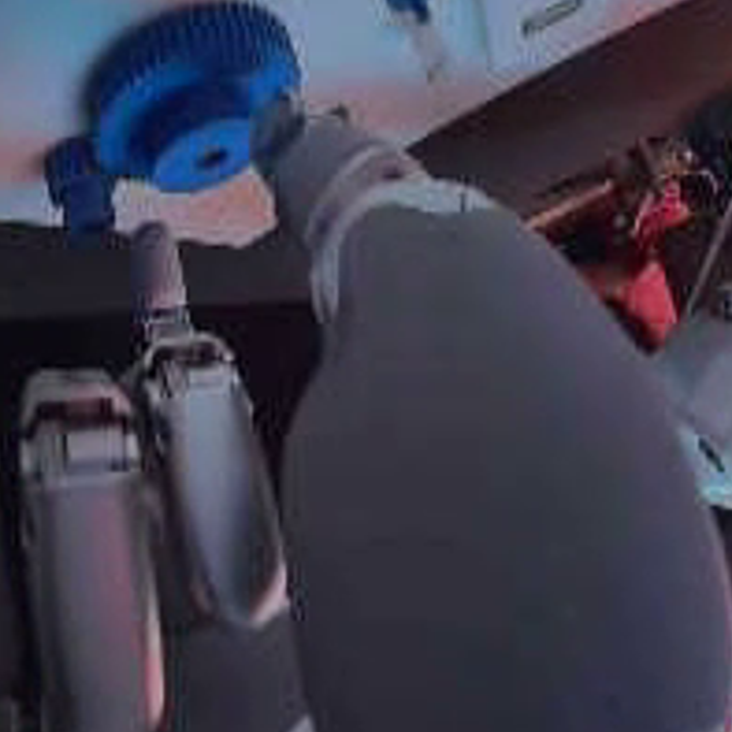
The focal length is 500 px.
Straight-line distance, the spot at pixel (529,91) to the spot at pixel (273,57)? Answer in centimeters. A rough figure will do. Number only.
19
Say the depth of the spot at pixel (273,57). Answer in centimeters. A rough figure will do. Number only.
12
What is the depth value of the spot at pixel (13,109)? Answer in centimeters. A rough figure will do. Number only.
10
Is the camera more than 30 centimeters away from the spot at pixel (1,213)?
No.
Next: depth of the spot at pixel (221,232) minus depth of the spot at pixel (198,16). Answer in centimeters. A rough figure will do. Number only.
16
